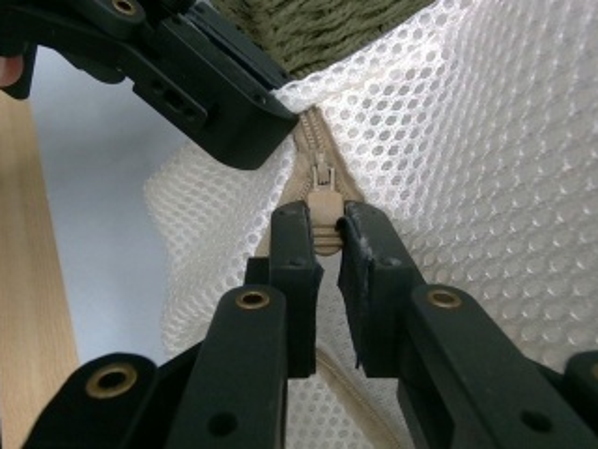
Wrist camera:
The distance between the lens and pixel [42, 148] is 24.4cm.
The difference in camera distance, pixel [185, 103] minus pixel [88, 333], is -7.7cm.
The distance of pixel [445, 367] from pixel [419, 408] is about 1.6cm.
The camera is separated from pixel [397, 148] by 10.4cm.
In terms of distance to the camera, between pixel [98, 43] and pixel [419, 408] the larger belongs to pixel [98, 43].
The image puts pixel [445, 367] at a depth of 5.5cm.
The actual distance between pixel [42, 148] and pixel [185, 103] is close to 19.1cm.
